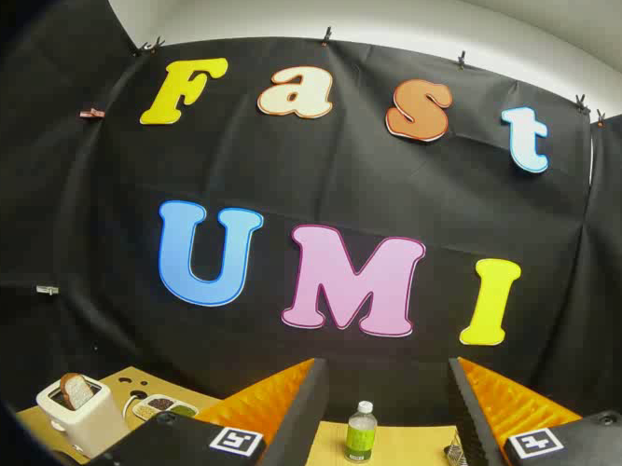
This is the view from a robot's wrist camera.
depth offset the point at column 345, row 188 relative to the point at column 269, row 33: -35.1 cm
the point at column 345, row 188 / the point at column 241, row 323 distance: 53.3 cm
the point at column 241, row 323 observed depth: 83.0 cm
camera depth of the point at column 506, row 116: 88.3 cm
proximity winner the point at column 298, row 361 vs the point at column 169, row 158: the point at column 298, row 361
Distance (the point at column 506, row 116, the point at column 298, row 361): 118.7 cm
